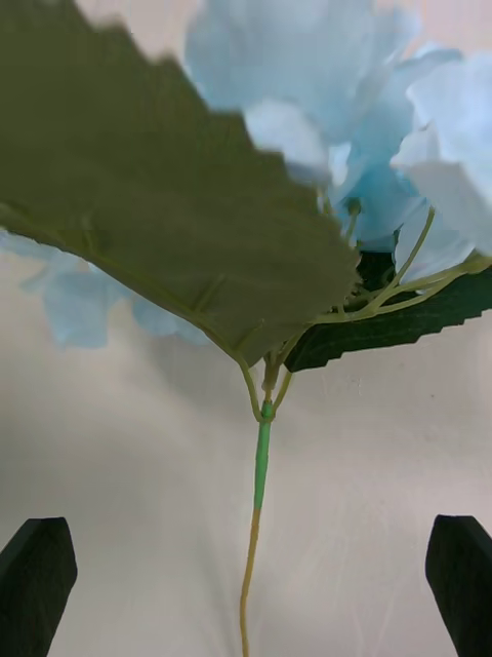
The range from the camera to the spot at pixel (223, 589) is 0.196 meters.
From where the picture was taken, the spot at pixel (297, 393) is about 0.184 meters away.
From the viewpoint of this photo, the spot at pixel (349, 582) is 0.185 meters away.
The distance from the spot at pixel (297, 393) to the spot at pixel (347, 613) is 0.106 meters.
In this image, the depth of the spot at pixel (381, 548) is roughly 0.181 meters.
